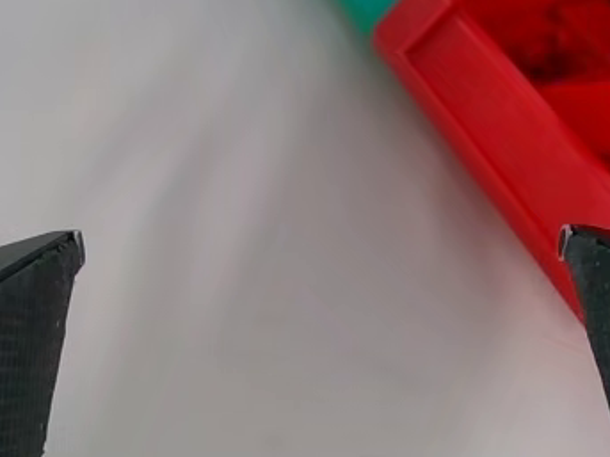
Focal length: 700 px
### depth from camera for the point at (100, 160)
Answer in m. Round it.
About 0.24 m from the camera.

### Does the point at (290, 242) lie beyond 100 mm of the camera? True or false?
true

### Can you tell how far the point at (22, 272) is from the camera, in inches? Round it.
Estimated at 3 in.

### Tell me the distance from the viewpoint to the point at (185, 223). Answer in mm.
Looks like 224 mm.

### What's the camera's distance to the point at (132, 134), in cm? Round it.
It's roughly 24 cm from the lens.

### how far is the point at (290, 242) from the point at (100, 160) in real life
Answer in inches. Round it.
Looks like 3 in.

